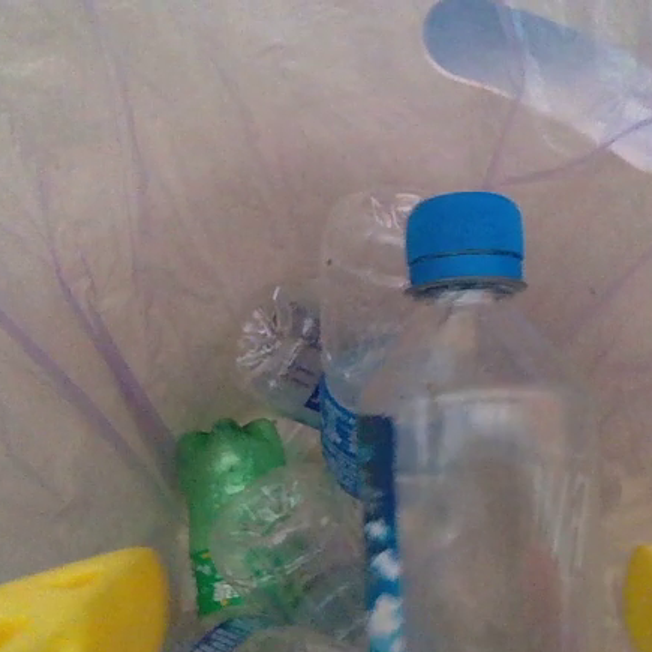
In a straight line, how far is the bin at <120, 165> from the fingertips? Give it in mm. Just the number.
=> 170
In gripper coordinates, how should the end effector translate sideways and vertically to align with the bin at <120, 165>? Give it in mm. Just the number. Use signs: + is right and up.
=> (-91, 45)
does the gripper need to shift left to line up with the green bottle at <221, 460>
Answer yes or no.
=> Yes
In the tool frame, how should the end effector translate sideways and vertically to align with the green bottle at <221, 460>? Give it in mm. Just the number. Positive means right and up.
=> (-91, -117)
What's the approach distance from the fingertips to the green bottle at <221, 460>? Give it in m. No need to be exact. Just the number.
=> 0.19
